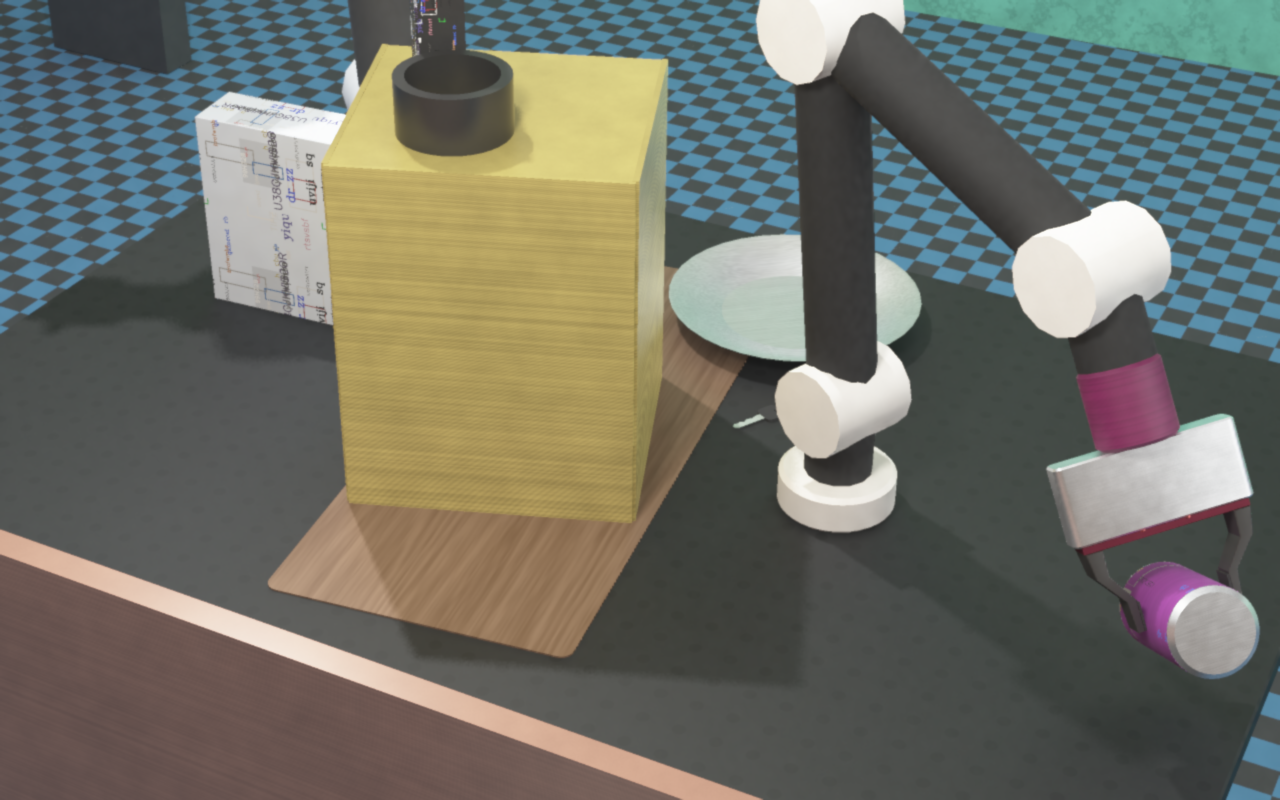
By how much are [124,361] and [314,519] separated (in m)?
0.324

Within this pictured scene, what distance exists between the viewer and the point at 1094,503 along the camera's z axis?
153.5 cm

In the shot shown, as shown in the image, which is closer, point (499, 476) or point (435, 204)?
point (435, 204)

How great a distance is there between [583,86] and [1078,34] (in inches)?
125.94

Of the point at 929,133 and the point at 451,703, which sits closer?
the point at 451,703

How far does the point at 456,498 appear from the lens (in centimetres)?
181.0

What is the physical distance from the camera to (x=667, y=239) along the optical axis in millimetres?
2225

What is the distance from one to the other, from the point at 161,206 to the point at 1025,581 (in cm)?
266.9

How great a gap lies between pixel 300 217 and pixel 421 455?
345 millimetres

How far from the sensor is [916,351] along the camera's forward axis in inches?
80.46

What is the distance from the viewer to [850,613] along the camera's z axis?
5.603 ft

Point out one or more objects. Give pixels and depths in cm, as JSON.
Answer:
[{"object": "box", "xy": [267, 203], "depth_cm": 202.7}, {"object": "key", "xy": [761, 416], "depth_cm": 194.2}]

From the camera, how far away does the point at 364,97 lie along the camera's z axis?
1.756m

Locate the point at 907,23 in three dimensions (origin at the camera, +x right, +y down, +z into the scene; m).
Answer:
(0.602, -0.847, 4.839)

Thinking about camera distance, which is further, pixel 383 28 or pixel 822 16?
pixel 383 28

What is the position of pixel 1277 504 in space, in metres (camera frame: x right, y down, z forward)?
(0.545, 0.089, 1.839)

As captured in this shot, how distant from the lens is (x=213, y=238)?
207.5 cm

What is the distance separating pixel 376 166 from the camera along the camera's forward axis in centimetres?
165.2
